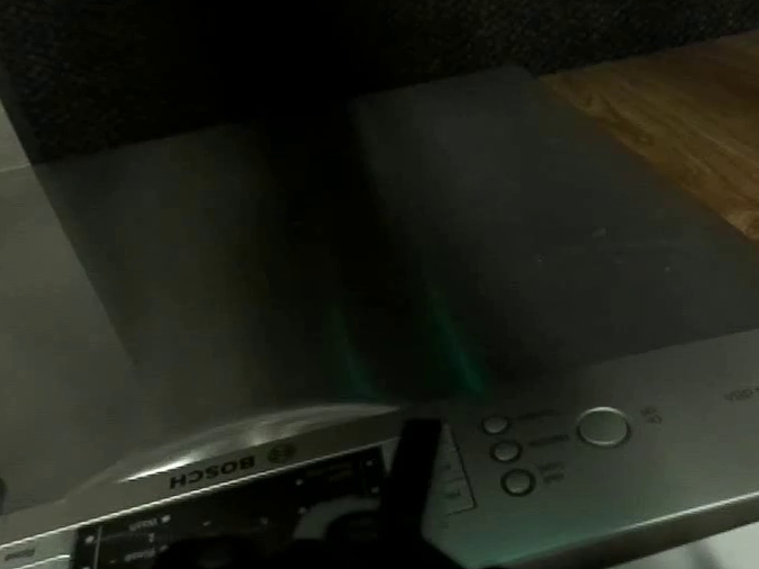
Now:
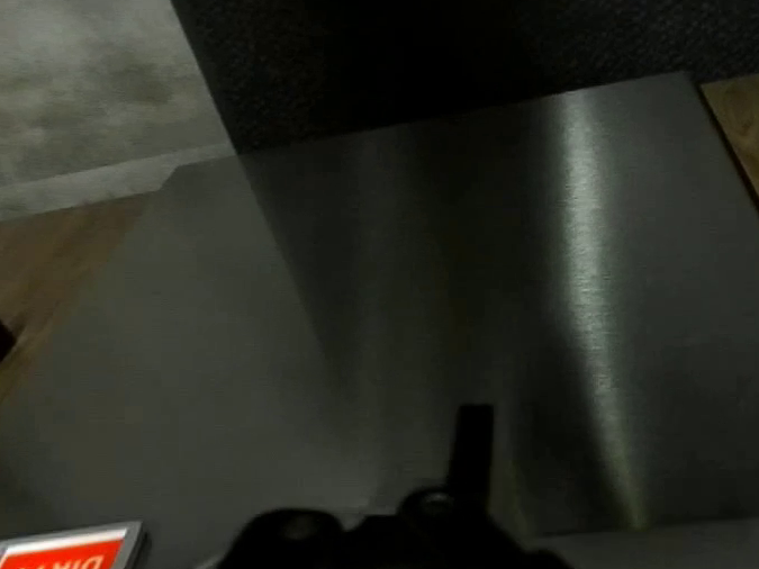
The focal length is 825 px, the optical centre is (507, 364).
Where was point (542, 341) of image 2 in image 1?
[444, 253]
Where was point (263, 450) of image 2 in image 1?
[140, 382]
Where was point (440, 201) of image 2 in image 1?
[294, 173]
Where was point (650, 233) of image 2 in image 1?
[526, 168]
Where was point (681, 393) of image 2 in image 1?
[604, 269]
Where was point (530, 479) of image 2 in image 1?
[469, 355]
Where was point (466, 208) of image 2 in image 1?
[325, 174]
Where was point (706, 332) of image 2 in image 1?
[610, 226]
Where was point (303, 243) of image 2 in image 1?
[143, 218]
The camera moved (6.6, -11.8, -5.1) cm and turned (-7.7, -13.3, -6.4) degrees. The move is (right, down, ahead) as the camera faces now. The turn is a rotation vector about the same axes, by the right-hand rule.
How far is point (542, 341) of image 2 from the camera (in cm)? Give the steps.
Same point in image 1: (444, 253)
Lens distortion: small
Without the rotation = (444, 253) rotated by (7.7, 13.3, 6.4) degrees = (657, 139)
Parallax in y = 139 - 341 = -202 px
Pixels from centre = 139 - 364 = -225 px
Depth = (focal length * move down - pixels from centre * move ahead) / parallax = (825 * (-11.8) - (-225) * (-5.1)) / (-202) = (-9735 - 1147.5) / (-202) = -10882.5 / (-202) = 53.9 cm
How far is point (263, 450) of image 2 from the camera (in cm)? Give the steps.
Same point in image 1: (140, 382)
Lens distortion: small
Without the rotation = (140, 382) rotated by (7.7, 13.3, 6.4) degrees = (355, 245)
Parallax in y = 245 - 450 = -205 px
Pixels from centre = 245 - 364 = -119 px
Depth = (focal length * move down - pixels from centre * move ahead) / parallax = (825 * (-11.8) - (-119) * (-5.1)) / (-205) = (-9735 - 606.9) / (-205) = -10341.9 / (-205) = 50.4 cm
